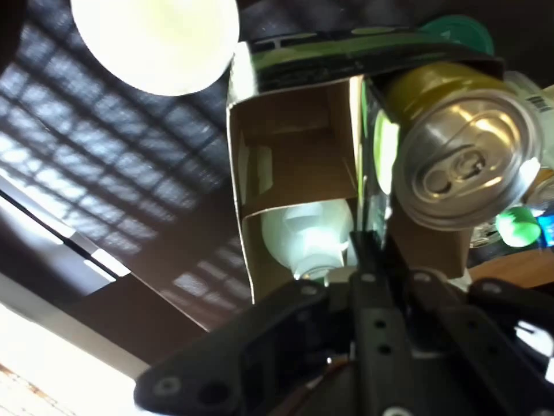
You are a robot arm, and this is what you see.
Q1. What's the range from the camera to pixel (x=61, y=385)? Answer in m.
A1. 0.981 metres

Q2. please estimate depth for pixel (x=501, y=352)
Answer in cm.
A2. 8.5 centimetres

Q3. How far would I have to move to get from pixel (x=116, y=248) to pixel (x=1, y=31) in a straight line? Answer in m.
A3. 0.254 metres

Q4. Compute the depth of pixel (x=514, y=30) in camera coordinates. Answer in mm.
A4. 363 millimetres

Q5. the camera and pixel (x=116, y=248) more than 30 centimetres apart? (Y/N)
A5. Y

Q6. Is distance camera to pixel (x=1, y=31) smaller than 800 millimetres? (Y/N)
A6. Y

